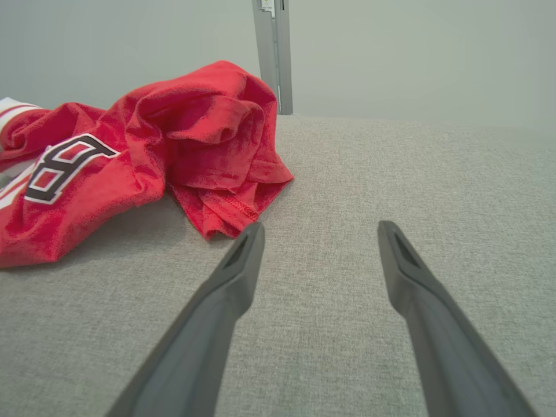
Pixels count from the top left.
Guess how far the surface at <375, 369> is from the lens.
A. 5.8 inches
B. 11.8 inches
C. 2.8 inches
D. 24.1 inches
A
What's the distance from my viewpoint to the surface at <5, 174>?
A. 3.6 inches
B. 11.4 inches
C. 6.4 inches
B
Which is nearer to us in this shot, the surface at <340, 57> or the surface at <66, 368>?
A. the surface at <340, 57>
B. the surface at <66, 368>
B
